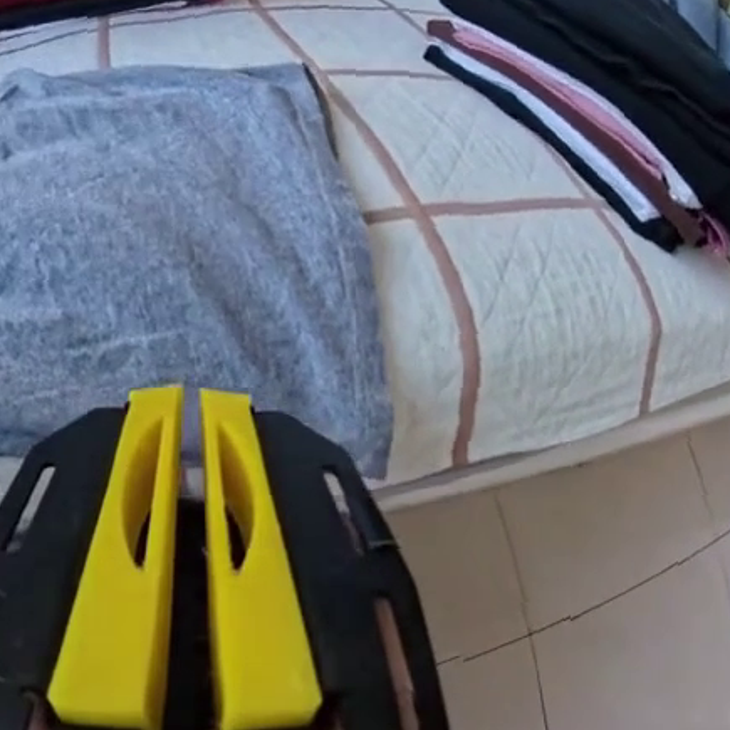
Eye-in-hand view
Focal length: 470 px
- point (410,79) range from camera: 40.9 cm
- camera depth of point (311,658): 6.1 cm
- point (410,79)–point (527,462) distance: 33.6 cm
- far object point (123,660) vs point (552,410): point (552,410)
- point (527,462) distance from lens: 34.2 cm
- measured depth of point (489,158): 36.0 cm
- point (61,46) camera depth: 36.1 cm
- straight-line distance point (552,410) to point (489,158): 19.0 cm
